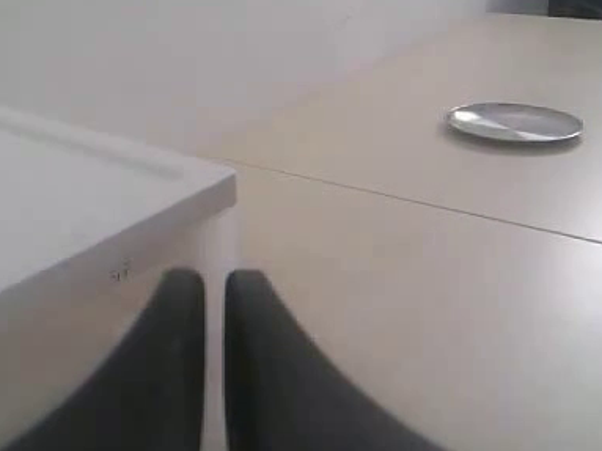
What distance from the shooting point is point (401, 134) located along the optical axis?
1105mm

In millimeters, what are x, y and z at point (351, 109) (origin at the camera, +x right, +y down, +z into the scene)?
(78, -180, 1200)

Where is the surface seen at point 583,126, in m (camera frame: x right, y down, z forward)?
(0.392, -0.141, 1.127)

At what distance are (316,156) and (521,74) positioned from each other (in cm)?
52.3

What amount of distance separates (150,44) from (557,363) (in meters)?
0.506

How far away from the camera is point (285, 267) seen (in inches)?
30.40

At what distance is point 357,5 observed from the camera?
4.026ft

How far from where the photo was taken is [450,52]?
4.926ft

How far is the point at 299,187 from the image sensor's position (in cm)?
94.3

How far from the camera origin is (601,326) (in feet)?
2.266

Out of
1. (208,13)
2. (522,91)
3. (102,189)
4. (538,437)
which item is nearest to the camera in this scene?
(102,189)

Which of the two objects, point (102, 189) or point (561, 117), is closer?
point (102, 189)

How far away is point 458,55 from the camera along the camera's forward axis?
1.489 m

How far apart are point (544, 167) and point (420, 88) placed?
35.3 centimetres

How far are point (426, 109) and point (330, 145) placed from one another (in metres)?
0.217

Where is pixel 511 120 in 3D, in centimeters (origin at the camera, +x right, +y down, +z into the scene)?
(30.1, -15.3, 114.8)

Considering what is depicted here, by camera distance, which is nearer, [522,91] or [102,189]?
[102,189]

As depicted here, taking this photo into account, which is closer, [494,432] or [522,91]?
[494,432]

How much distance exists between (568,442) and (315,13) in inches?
28.85

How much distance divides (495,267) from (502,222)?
0.102 meters

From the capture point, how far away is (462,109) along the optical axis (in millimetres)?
1184

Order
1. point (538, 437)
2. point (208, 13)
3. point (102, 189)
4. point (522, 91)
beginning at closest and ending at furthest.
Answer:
point (102, 189) < point (538, 437) < point (208, 13) < point (522, 91)

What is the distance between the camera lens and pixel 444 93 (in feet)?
4.193
